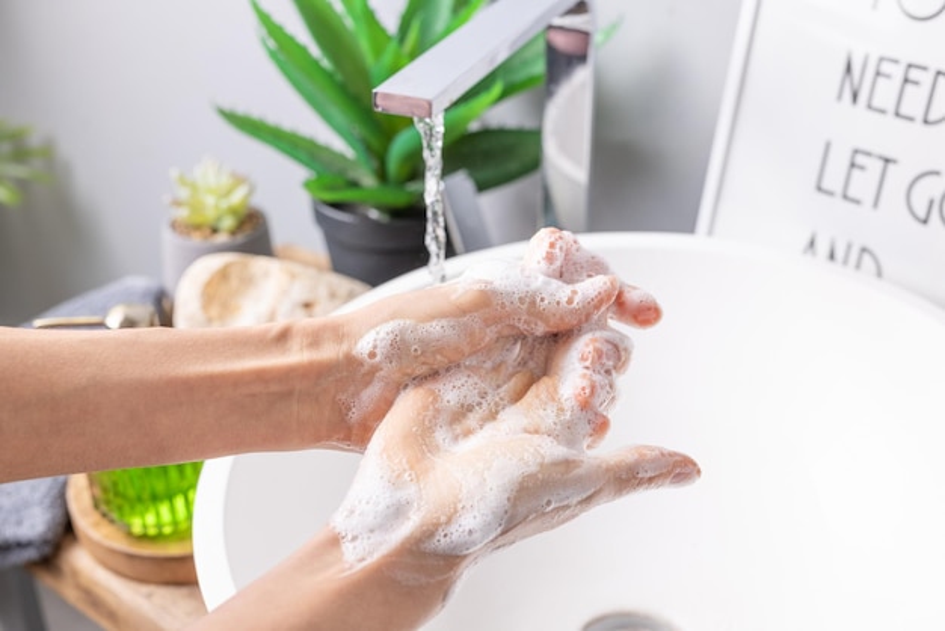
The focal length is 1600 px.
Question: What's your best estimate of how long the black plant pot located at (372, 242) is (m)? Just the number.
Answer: 0.11

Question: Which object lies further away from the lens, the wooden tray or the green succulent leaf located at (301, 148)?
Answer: green succulent leaf

